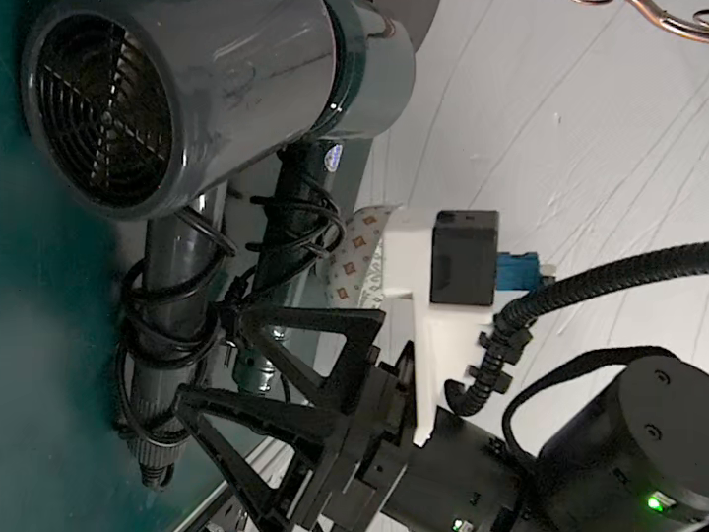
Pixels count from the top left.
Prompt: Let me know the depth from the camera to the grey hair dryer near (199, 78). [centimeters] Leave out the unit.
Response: 21.5

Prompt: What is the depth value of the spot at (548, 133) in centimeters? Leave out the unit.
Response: 69.3

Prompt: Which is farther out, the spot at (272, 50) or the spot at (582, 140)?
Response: spot at (582, 140)

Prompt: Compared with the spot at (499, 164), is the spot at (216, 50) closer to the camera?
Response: Yes.

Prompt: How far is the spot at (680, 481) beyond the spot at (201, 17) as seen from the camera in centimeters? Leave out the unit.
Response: 3.4

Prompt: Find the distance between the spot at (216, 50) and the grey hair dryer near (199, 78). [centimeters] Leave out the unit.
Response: 1.5

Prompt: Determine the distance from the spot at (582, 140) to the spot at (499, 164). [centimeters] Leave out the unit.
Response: 7.4

